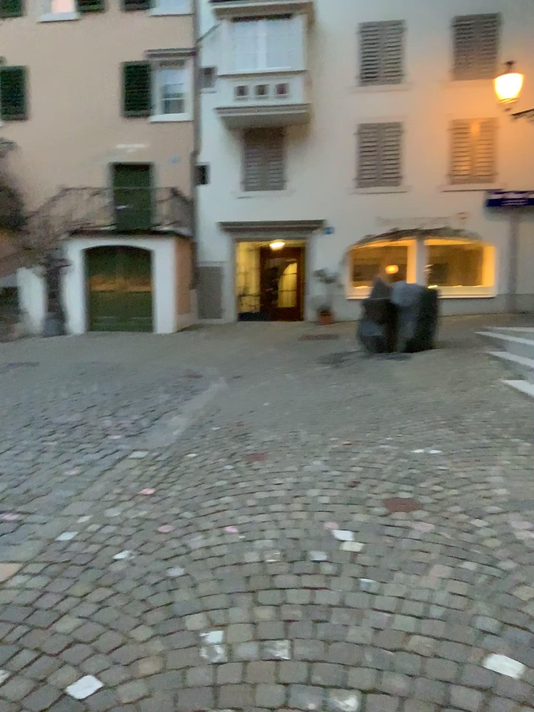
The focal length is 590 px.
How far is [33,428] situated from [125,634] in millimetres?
3180

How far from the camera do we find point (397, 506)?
10.3 feet

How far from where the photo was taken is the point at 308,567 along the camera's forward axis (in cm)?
253

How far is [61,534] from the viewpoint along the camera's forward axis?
2.93 meters

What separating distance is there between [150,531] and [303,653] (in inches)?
46.7

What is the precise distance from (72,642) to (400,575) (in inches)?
50.9

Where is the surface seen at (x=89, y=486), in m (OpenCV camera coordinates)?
(-1.08, 0.84, 3.60)

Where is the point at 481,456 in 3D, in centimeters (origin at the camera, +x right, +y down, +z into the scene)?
(142, 71, 390)

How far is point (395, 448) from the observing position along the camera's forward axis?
417 cm

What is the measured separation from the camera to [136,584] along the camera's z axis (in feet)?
7.96

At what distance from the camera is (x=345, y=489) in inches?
135

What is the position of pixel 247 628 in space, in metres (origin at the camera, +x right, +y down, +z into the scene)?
(-0.07, 1.00, 2.11)

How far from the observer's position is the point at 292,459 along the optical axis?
4.03m

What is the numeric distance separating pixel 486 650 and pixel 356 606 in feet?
1.57

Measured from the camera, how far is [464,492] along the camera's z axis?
3.30 metres

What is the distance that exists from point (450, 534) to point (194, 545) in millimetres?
1210

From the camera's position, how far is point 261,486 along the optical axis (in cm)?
352
